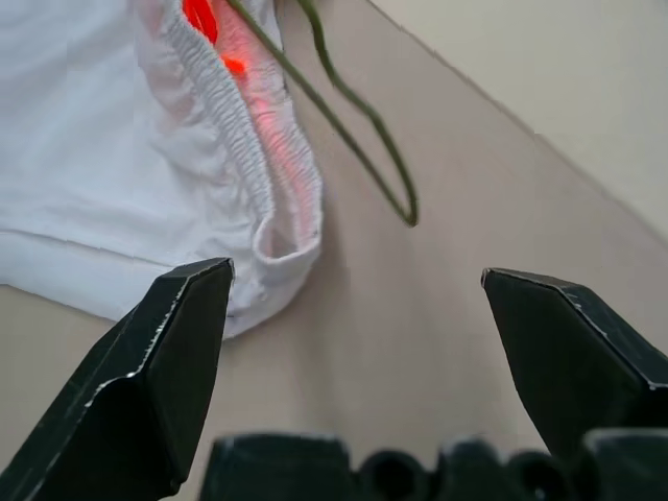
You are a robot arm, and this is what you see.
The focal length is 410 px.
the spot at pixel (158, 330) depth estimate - 63 mm
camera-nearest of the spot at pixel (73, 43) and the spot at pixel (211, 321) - The spot at pixel (211, 321)
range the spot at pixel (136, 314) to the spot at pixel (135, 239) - 188 mm
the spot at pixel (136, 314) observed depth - 66 mm
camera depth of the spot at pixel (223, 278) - 96 mm
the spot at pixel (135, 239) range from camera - 235 mm
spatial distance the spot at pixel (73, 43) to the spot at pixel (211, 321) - 313 mm
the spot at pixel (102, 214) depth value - 242 mm
